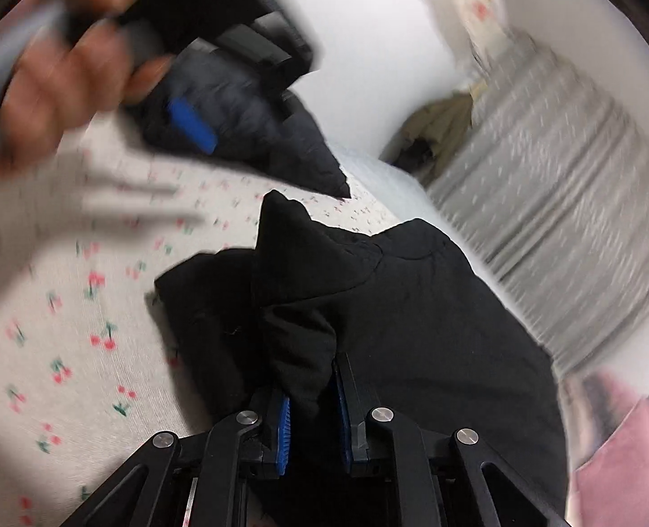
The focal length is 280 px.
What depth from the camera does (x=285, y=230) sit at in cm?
13.5

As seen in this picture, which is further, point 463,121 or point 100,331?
point 463,121

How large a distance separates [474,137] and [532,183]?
594 mm

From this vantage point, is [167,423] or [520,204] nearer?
[167,423]

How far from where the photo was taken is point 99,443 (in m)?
0.085

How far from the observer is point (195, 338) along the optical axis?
149 mm

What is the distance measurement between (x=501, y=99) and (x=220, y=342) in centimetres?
246.3

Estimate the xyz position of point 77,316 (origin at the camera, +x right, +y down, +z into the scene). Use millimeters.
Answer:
(-165, 31, 126)

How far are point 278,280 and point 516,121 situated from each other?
2.409 metres

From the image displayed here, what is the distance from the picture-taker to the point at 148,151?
1.067ft

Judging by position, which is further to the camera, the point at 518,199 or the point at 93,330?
the point at 518,199

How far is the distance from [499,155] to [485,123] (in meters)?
0.274

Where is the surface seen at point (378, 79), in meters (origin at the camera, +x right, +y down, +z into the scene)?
(0.364, -1.201, 1.475)

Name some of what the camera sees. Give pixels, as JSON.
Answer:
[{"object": "white sleeve", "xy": [20, 228]}]

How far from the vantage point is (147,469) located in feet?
0.144

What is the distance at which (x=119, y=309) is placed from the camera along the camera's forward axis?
15.2cm

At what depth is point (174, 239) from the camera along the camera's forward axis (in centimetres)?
23.6

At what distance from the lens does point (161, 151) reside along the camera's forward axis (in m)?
0.344
